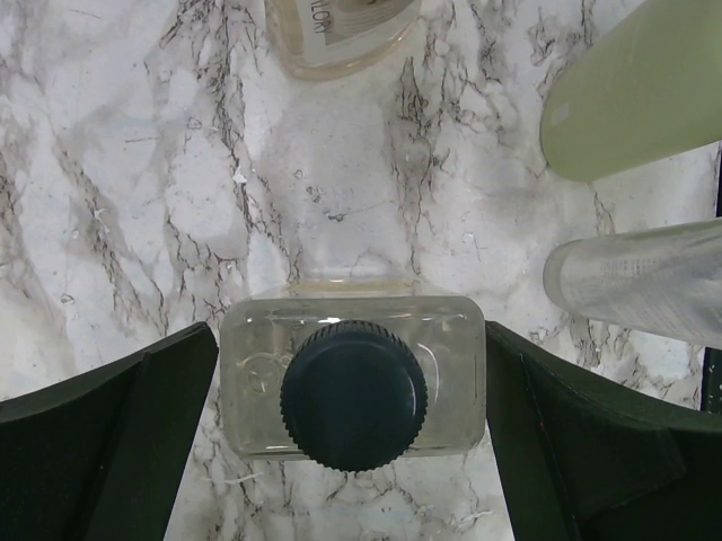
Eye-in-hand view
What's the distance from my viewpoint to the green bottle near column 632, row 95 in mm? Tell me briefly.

Its depth is about 190 millimetres.

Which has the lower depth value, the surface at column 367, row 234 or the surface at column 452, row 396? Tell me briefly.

It looks like the surface at column 452, row 396 is nearer.

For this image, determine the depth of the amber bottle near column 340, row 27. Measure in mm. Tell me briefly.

Around 214 millimetres.

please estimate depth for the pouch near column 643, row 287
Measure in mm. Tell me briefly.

188 millimetres or so.

